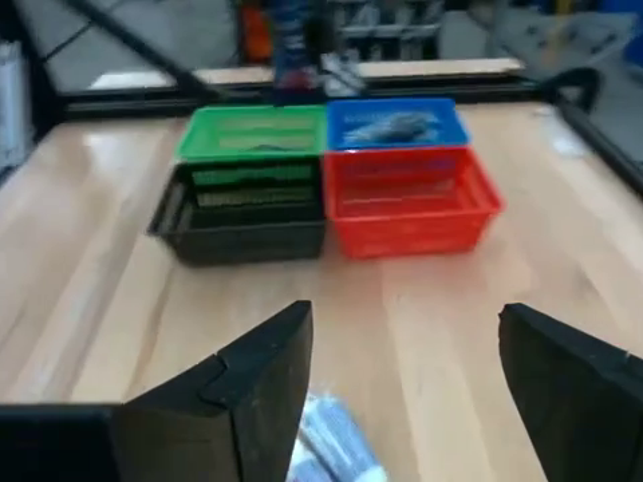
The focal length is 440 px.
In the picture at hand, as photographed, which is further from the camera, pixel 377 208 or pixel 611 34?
pixel 611 34

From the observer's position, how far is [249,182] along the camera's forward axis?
45.3 cm

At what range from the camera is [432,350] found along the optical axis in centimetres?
32.3

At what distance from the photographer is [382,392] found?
301mm

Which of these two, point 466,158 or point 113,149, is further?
point 113,149

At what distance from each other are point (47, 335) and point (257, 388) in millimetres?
361

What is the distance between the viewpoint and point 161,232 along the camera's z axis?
0.378m

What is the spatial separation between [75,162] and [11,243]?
147mm

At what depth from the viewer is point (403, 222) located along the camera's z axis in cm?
36.1

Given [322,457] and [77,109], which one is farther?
[77,109]

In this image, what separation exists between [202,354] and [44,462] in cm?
31.3

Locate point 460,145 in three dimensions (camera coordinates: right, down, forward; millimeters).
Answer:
(143, -98, 434)

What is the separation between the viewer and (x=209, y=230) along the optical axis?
36.4 cm

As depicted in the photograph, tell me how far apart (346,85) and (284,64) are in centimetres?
8.8

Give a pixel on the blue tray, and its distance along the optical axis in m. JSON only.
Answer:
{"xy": [397, 126], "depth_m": 0.472}

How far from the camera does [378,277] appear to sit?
38.2cm

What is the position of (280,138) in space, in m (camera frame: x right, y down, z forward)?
(-0.045, -0.118, 0.506)

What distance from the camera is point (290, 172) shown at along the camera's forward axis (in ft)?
1.462
